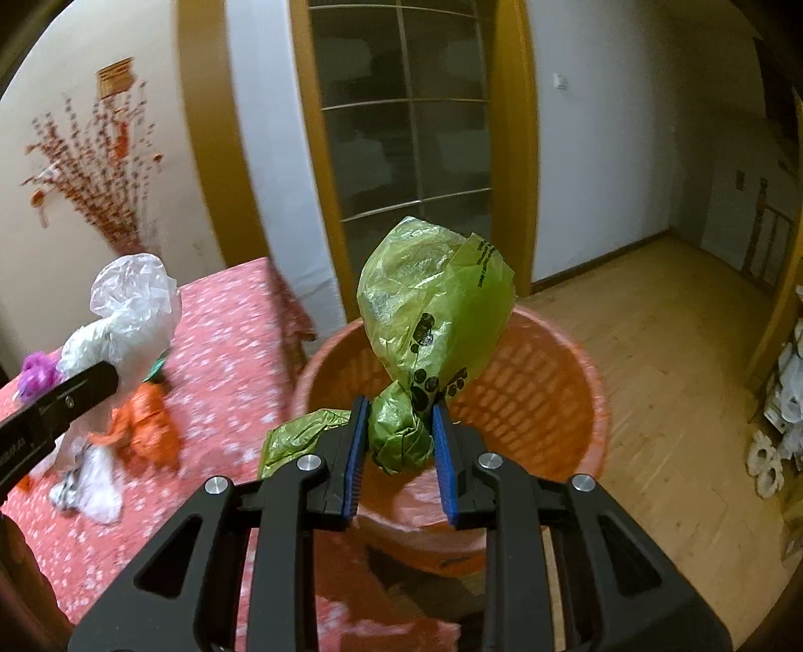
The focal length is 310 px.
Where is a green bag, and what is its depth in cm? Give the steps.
Pixel: (436, 295)
Endpoints: (363, 320), (476, 374)
Span in pixels = sqrt((476 - 363)^2 + (374 - 320)^2) = 125 px
Physical span ≈ 5.2 cm
Distance = focal length * physical span / span in pixels = 310 * 5.2 / 125 = 12.9 cm
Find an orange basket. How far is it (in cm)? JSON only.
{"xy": [536, 403], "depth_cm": 34.1}
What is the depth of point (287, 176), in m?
0.861
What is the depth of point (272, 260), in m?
0.981
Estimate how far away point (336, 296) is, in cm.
116.2
